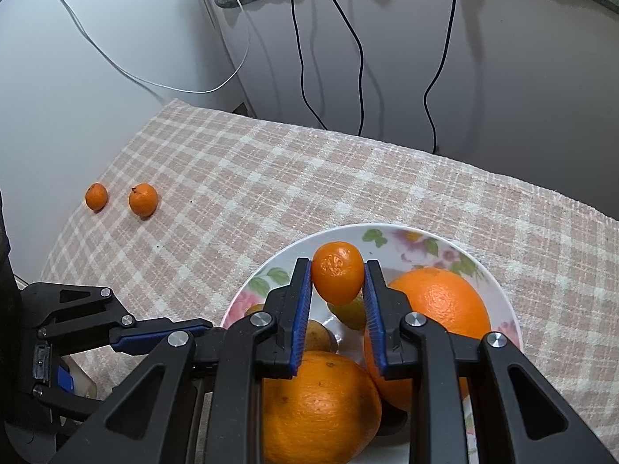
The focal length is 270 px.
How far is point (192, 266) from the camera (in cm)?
21.2
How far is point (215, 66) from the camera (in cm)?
49.3
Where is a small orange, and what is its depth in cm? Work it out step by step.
Position in the image: (337, 263)
Edges: (337, 241), (337, 304)
Apparent span = 304 - 241 = 63 px
Real span ≈ 2.8 cm
Distance = focal length × real span / apparent span = 270 × 2.8 / 63 = 12.0 cm
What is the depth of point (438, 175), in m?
0.227
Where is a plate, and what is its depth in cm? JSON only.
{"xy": [401, 250], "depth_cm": 16.4}
